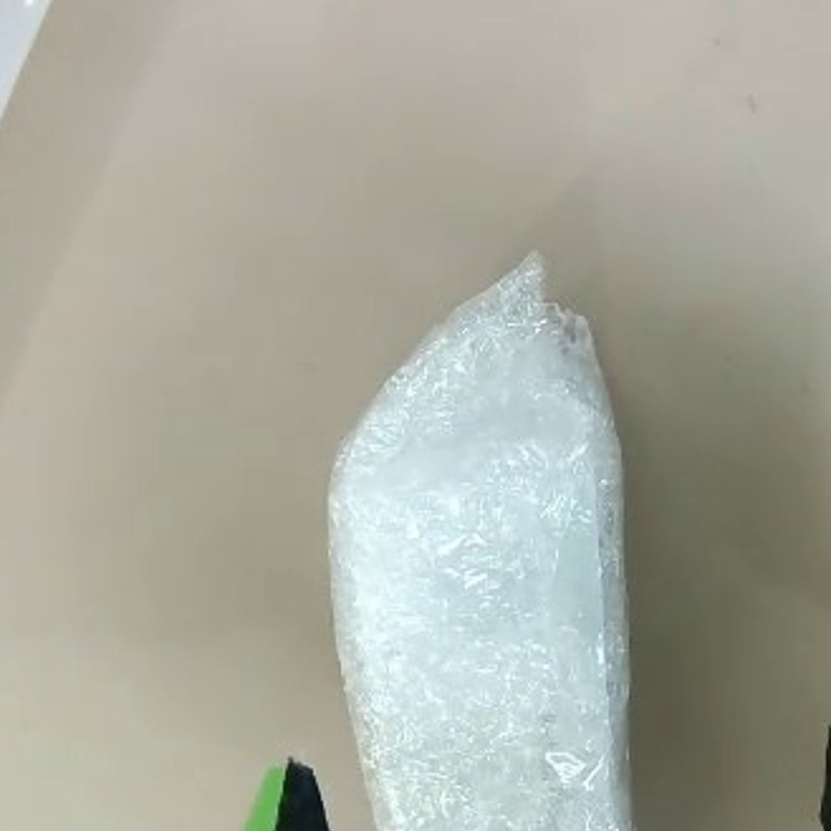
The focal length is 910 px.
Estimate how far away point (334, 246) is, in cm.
22.5
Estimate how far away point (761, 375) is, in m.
0.23
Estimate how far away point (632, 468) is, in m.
0.24
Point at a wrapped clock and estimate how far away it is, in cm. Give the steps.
Location: (481, 650)
Opposite edges: (340, 664), (628, 646)
Apparent span = sqrt((628 - 340)^2 + (664 - 646)^2) = 289 px
Actual span: about 5.8 cm
Distance = focal length * actual span / apparent span = 910 * 5.8 / 289 = 18.3 cm
